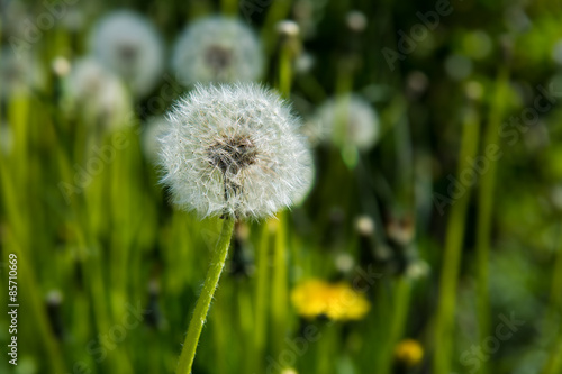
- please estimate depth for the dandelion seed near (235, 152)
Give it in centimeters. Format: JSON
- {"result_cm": 28.2}
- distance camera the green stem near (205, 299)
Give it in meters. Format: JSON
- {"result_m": 0.258}
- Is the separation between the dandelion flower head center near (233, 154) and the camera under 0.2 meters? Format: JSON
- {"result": false}
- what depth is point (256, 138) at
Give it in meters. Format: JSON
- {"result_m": 0.287}
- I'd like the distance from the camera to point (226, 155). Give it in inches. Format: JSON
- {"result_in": 11.1}
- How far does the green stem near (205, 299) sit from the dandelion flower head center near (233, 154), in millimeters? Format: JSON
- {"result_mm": 47}
